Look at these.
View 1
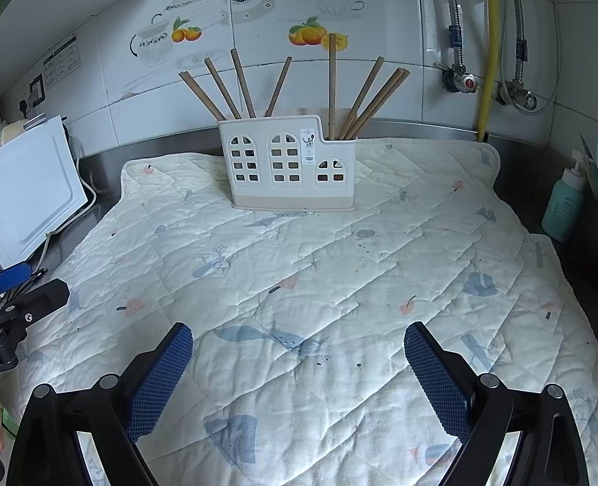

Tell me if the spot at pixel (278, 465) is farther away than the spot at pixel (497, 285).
nope
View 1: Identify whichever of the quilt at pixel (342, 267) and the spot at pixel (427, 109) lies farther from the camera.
the spot at pixel (427, 109)
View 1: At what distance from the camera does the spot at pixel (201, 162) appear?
approx. 48.4 cm
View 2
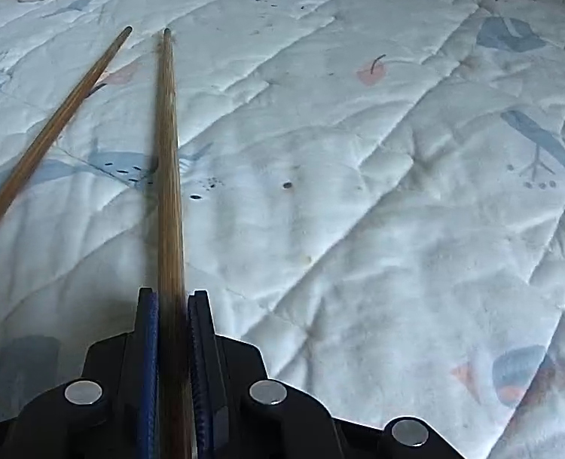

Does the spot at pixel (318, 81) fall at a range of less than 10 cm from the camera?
nope
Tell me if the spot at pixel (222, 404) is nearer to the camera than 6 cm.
nope
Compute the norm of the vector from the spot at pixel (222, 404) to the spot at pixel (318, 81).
approx. 15.5 cm
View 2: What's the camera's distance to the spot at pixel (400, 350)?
approx. 12.1 cm
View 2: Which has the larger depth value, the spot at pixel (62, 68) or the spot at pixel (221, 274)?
the spot at pixel (62, 68)
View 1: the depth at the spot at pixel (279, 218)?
approx. 38.7 cm
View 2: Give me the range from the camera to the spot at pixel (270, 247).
approx. 14.4 cm
